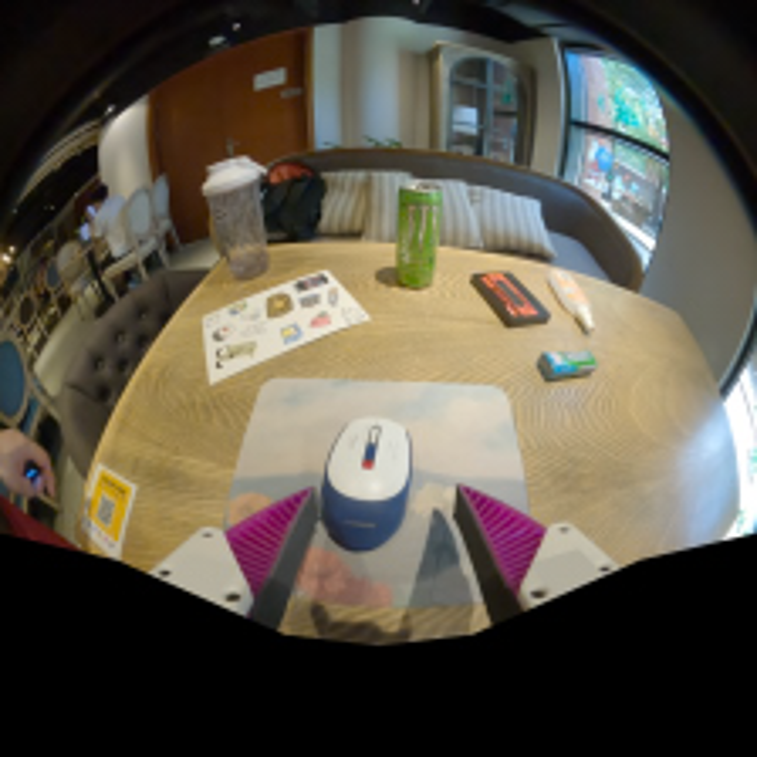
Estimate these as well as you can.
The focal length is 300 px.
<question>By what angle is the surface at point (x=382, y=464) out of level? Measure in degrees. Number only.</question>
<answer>20</answer>
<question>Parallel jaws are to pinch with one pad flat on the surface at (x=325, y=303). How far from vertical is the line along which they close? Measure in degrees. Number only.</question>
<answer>1</answer>
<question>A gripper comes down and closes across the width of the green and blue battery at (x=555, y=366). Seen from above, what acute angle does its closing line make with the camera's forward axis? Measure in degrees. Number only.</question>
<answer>1</answer>
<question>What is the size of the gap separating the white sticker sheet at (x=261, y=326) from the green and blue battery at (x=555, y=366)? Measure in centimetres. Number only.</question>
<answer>22.1</answer>
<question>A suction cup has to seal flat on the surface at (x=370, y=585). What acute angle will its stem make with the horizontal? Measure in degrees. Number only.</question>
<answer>89</answer>
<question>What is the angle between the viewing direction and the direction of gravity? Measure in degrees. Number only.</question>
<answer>40</answer>
